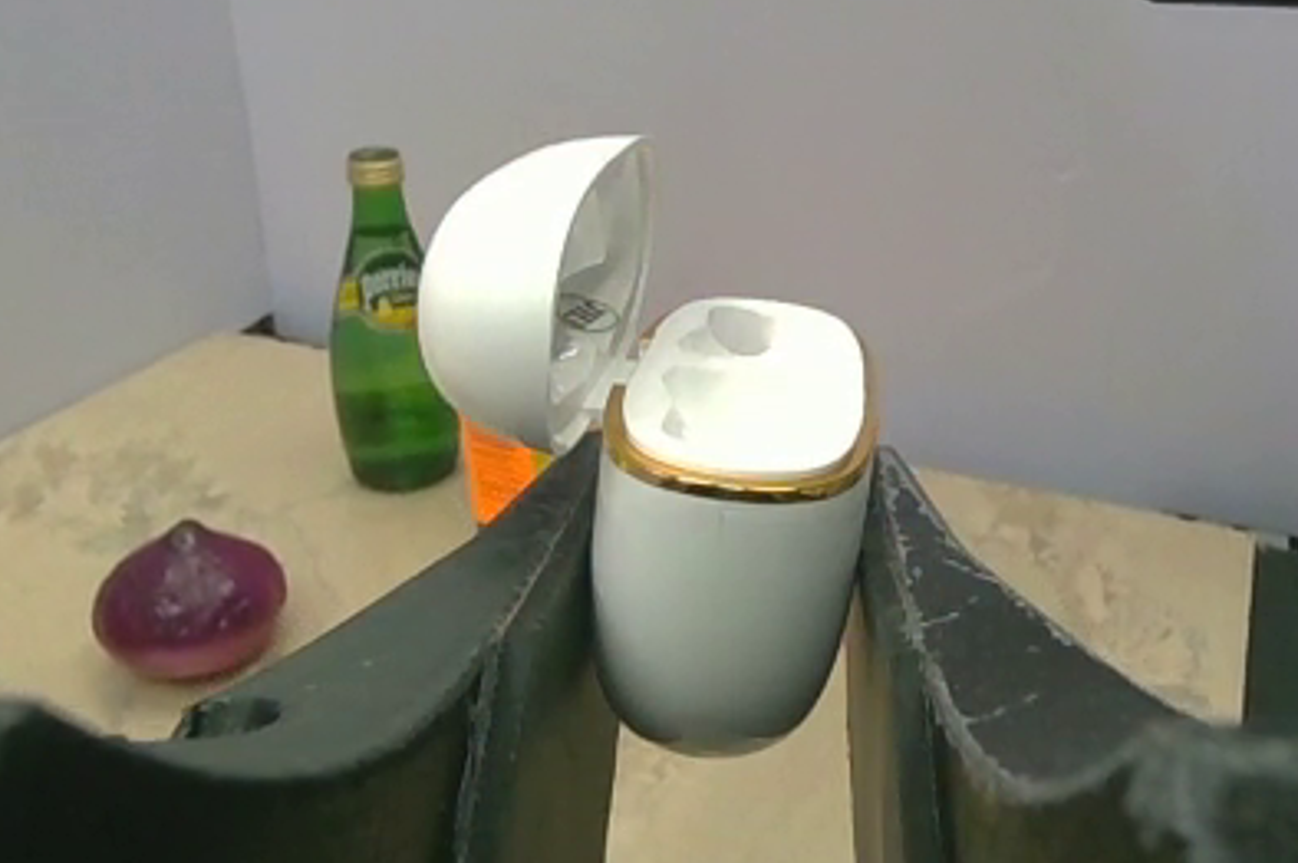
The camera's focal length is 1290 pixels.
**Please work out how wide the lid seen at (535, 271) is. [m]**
0.024

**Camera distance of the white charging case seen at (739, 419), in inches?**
4.7

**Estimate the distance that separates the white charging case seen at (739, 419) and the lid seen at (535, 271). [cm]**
2.5

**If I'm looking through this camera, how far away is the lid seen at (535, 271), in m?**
0.123

